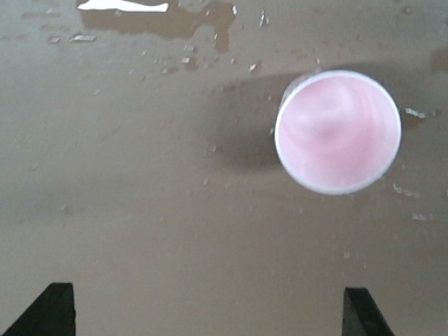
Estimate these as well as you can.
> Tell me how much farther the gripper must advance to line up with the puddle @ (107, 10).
approx. 19.0 centimetres
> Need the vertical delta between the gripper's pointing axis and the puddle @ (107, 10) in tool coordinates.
14.3 centimetres up
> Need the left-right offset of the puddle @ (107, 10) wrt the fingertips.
8.8 centimetres to the left
